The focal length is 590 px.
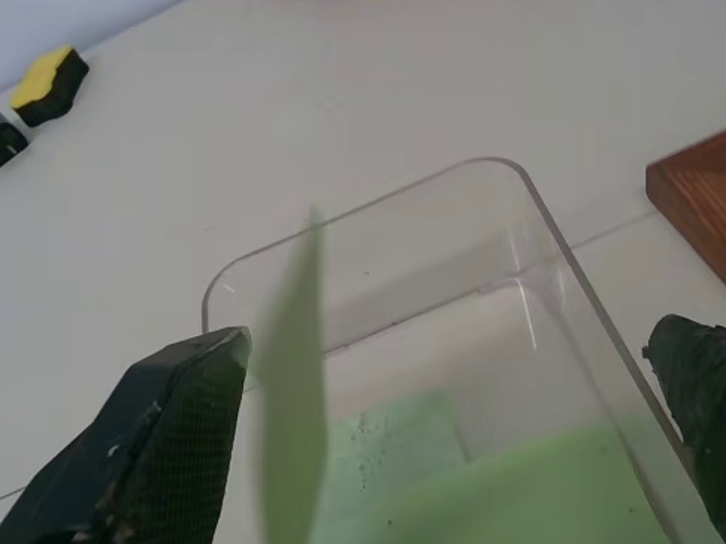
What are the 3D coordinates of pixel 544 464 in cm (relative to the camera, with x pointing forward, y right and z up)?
(15.0, 4.8, -5.1)

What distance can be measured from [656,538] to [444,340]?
85mm

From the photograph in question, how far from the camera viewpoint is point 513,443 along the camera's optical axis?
0.528ft

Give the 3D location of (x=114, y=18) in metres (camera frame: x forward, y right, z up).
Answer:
(0.510, -0.206, 0.211)

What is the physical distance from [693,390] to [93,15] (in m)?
0.552

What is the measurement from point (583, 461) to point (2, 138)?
432 millimetres

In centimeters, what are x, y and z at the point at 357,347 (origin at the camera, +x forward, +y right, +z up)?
(20.2, -0.2, -2.6)

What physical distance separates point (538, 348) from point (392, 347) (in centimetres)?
4.8

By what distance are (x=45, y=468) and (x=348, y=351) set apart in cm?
14.1

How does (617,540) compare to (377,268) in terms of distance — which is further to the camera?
(377,268)

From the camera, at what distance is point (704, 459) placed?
8.0 centimetres

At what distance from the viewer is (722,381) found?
74mm

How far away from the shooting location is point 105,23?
20.13 inches

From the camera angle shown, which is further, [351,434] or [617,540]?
[351,434]

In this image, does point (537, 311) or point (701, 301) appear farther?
point (537, 311)

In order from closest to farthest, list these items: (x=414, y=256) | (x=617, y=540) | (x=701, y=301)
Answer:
(x=617, y=540) → (x=701, y=301) → (x=414, y=256)

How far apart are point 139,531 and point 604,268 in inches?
6.32

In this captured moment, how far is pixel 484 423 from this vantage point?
16.8 centimetres

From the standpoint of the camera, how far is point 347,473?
0.170m

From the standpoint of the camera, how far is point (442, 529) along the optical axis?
5.85 inches

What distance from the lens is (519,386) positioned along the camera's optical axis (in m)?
0.172

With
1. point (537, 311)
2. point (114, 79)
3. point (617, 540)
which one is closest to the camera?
point (617, 540)

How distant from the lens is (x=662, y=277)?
174mm
